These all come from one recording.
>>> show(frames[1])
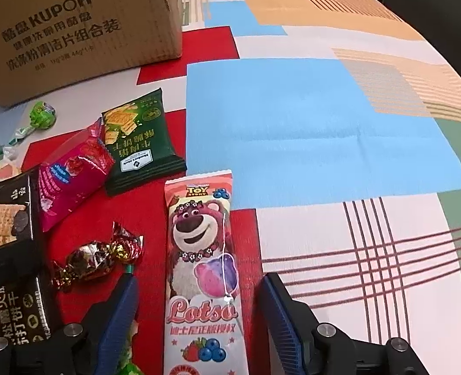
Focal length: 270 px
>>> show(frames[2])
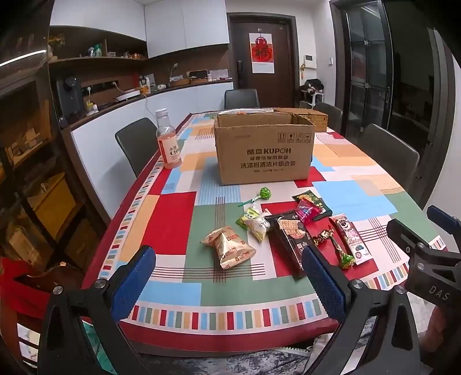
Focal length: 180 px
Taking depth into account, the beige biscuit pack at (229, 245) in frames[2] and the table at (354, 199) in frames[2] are 342 millimetres apart.
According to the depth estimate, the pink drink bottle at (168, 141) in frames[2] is 510 millimetres from the camera.
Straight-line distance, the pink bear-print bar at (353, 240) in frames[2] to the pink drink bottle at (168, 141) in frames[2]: 547 millimetres.
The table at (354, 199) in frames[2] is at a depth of 366 millimetres.
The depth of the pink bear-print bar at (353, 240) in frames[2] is 260 millimetres.
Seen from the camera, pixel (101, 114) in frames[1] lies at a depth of 202 millimetres.
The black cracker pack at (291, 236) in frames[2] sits 273 millimetres from the camera.
